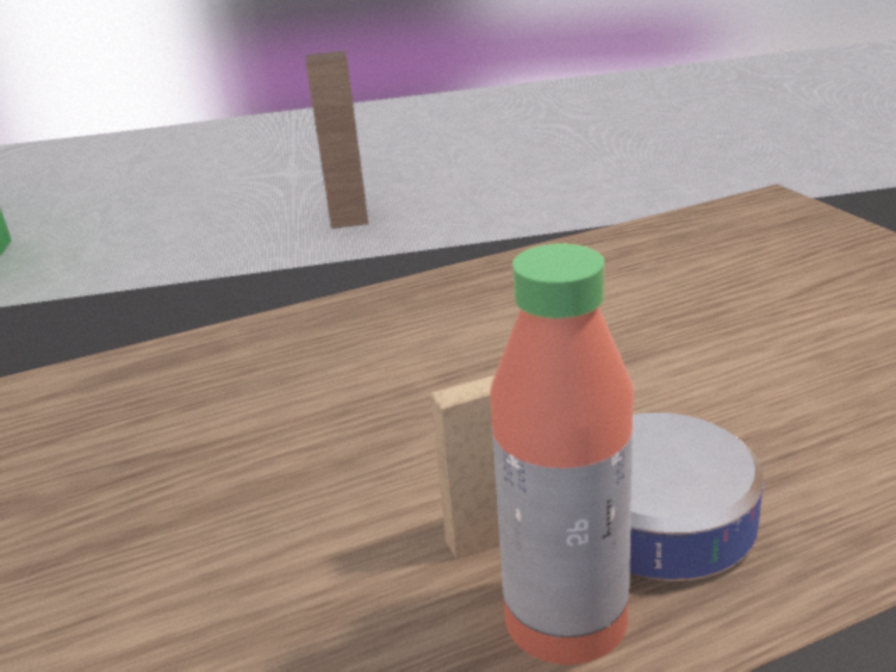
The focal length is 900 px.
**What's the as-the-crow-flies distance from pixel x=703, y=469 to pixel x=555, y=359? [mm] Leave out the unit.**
137

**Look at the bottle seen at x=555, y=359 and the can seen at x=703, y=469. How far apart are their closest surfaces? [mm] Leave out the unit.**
7

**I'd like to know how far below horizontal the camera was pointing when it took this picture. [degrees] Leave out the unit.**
29

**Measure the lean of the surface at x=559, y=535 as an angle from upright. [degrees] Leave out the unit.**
0

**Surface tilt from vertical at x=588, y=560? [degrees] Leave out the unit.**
0

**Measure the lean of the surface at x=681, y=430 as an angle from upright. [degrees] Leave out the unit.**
90

